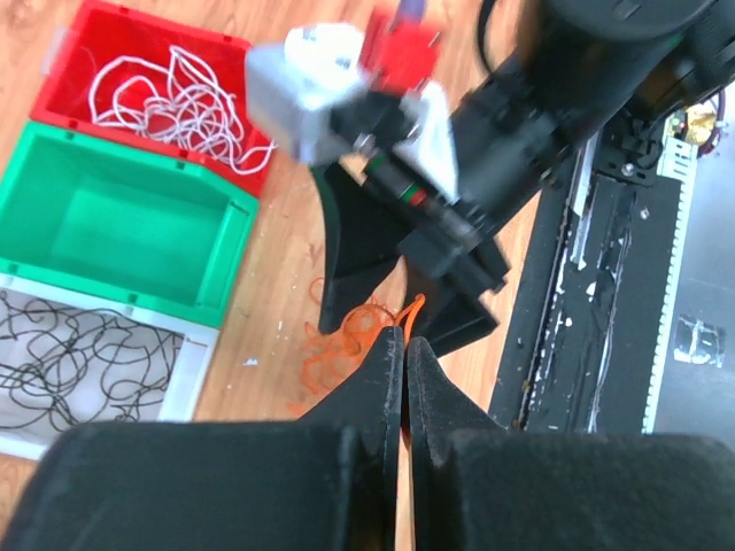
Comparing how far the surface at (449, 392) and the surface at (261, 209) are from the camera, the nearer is the surface at (449, 392).
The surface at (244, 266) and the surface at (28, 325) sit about 188 millimeters from each other.
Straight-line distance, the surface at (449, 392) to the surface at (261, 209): 422 millimeters.
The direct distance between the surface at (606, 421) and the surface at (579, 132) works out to 356 millimeters.
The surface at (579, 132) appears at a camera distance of 212 millimeters.
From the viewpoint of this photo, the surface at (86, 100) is 459 millimeters away.
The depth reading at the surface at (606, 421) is 465 millimeters.
